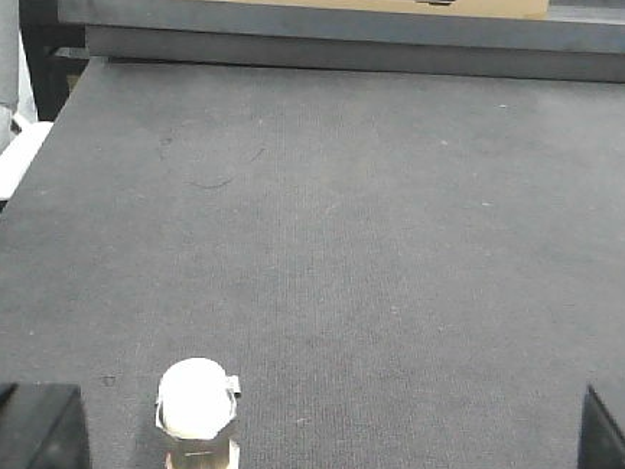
At which pixel can you see a white-capped valve, and how far away, in centimetres? Write 'unknown' for anything that's not in the picture.
(201, 435), 36.0 cm
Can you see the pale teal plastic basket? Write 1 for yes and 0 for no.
0
